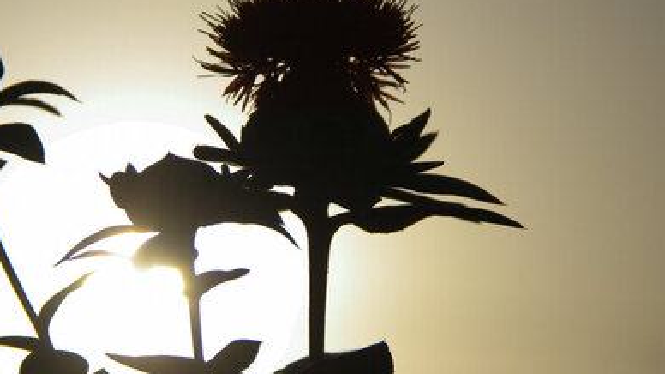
Depth estimate for the spiky flower head at pixel x=312, y=38, please.
[A] 300 mm [B] 185 mm
-> [B]
What does the silhouetted stem at pixel x=317, y=275 measure across (millimeters)?
-> 3 mm
how far away is the silhouetted flower at pixel x=352, y=165 from the spiky flower head at pixel x=312, y=38
[A] 44 mm [B] 21 mm
-> [A]
